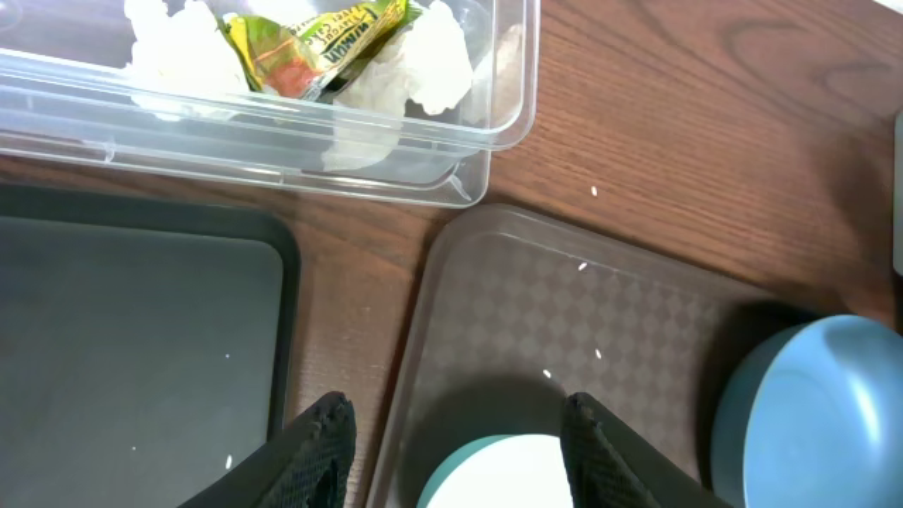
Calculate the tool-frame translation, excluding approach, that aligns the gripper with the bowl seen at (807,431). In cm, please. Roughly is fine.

Right: 27 centimeters and down: 20 centimeters

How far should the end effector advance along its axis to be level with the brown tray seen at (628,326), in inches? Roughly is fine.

Approximately 7 inches

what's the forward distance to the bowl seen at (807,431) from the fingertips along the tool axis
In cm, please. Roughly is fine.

Approximately 18 centimeters

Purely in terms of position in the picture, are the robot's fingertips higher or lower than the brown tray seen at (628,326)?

Lower

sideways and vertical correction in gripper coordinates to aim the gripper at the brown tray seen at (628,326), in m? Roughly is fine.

Right: 0.12 meters and down: 0.11 meters

